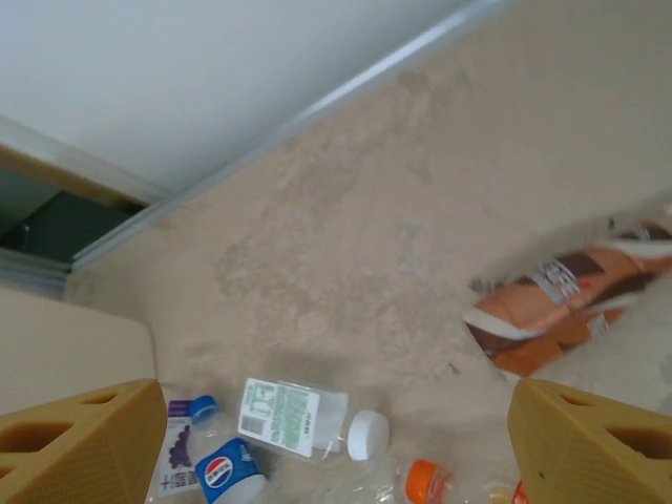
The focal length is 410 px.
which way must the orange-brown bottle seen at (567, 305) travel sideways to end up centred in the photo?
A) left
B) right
A)
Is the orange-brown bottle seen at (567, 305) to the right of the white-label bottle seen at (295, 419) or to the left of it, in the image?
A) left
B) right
B)
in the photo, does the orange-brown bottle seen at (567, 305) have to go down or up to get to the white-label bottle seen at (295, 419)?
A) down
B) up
A)
